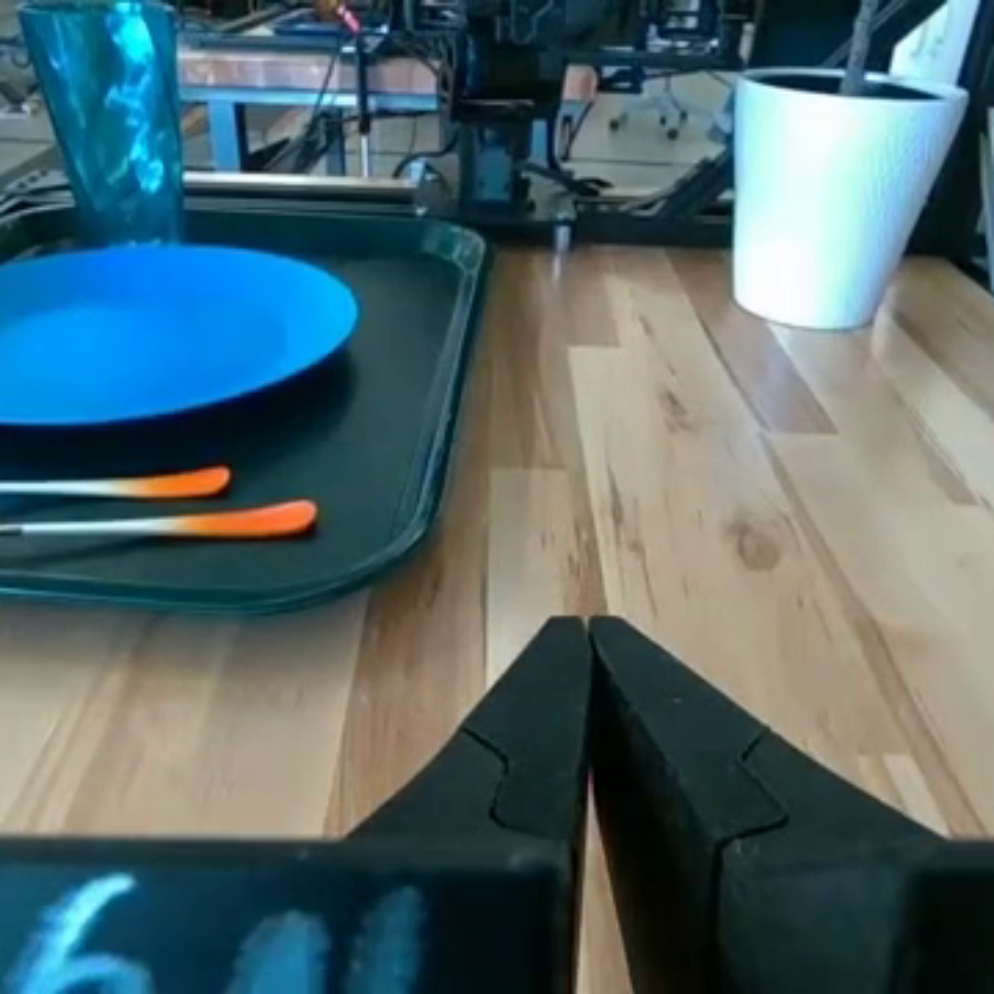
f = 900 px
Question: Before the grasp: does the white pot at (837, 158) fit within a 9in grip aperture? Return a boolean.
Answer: true

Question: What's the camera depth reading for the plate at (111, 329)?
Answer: 20.4in

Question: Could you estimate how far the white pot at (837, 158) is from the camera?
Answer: 19.7in

